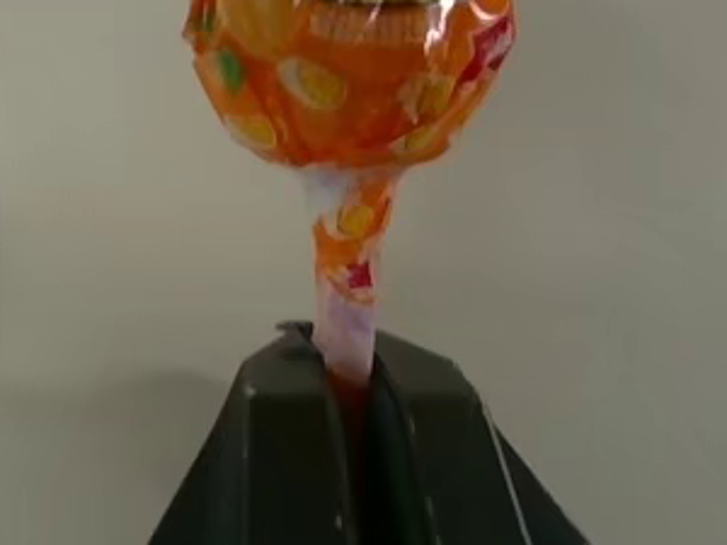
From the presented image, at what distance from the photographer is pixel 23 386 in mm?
104

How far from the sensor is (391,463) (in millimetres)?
72

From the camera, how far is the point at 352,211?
0.08 meters

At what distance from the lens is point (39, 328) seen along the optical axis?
0.10 m

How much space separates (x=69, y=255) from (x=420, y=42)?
54mm

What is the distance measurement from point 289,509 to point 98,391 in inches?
1.79

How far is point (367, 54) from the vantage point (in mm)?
75

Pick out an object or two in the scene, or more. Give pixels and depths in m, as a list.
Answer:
- orange lollipop (347, 13): 0.075 m

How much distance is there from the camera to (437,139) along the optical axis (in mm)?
79

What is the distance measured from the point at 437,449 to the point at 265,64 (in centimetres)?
3.3

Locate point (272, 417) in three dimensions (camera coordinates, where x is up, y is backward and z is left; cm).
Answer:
(-1.2, -7.5, 0.7)

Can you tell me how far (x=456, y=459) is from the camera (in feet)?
0.23

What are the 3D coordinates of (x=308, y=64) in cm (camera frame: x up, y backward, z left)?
(1.6, -7.5, 0.4)

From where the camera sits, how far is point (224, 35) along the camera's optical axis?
0.08m
